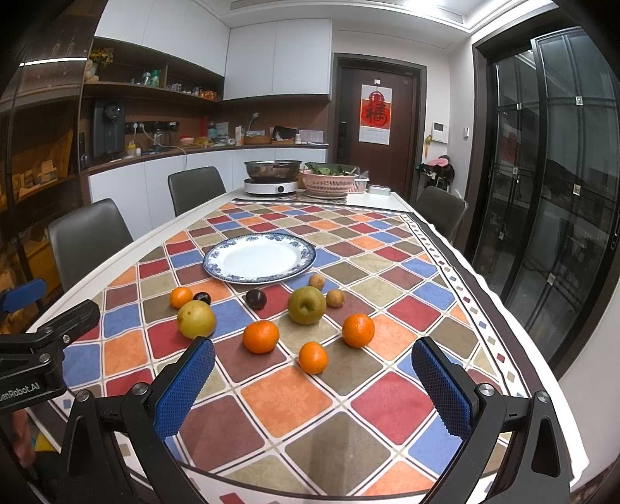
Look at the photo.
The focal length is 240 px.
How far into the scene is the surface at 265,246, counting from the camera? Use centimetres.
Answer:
Estimated at 51.0 cm.
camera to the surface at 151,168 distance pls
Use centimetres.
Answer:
It's roughly 103.5 cm from the lens.
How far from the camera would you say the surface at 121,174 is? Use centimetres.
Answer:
Around 82.8 cm.
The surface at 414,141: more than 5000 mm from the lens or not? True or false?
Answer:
False
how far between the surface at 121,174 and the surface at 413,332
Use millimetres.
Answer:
approx 1326 mm
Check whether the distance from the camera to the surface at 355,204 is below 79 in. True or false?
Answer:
True
